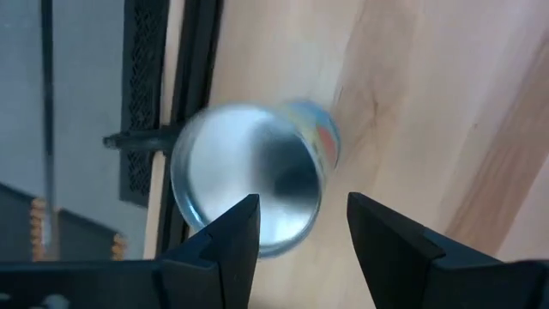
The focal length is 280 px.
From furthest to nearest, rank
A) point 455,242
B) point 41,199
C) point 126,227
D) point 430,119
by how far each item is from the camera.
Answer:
point 41,199 > point 126,227 > point 430,119 > point 455,242

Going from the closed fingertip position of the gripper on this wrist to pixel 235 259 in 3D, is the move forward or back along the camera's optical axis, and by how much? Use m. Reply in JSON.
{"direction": "back", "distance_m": 0.041}

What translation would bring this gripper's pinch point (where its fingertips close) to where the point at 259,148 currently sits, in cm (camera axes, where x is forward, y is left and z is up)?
(0.7, 1.8, 2.3)

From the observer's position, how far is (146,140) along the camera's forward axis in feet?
0.67

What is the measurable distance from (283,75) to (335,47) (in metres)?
0.04

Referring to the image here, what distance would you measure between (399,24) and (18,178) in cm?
210.3

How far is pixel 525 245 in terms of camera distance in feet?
0.58

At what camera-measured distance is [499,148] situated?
0.17m

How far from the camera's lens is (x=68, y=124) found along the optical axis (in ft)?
4.57

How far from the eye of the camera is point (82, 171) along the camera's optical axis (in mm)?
1437

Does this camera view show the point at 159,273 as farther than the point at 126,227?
No

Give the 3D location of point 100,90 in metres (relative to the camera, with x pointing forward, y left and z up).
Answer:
(1.270, 0.813, 0.308)

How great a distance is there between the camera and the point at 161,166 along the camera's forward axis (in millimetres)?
247

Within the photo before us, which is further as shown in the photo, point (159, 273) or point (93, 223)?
point (93, 223)

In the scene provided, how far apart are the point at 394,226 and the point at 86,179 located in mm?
1718

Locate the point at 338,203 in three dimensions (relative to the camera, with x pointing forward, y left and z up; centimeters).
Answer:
(20.8, -4.6, -3.5)

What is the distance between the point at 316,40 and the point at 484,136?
0.405ft

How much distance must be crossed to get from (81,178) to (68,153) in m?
0.14

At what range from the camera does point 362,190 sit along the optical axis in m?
0.20

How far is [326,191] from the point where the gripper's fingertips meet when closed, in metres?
0.10

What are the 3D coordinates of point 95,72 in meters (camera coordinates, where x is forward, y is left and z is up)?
(1.253, 0.827, 0.386)

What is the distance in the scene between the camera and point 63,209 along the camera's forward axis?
1536 millimetres

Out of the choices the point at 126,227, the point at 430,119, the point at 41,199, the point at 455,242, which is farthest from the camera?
the point at 41,199

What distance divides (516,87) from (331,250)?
0.16 m

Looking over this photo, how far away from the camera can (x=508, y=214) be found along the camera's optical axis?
0.18 metres

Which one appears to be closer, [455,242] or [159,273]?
[159,273]

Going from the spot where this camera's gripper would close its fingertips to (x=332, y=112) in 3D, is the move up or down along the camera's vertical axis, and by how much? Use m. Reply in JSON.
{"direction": "up", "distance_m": 0.051}
